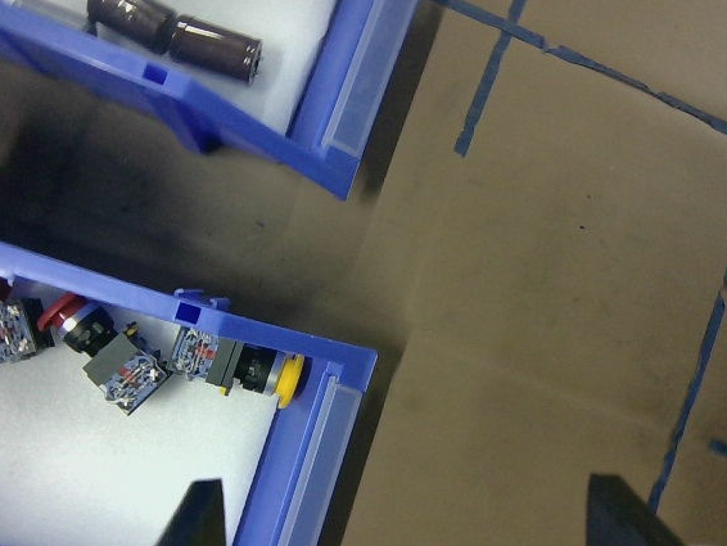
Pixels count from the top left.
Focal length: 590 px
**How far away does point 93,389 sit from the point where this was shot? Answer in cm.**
Roughly 37.5 centimeters from the viewpoint.

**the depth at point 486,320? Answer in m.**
Its depth is about 0.439 meters.

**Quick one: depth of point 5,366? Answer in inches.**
14.5 inches or so.

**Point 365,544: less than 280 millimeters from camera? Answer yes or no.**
no

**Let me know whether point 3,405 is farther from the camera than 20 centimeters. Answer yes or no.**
yes

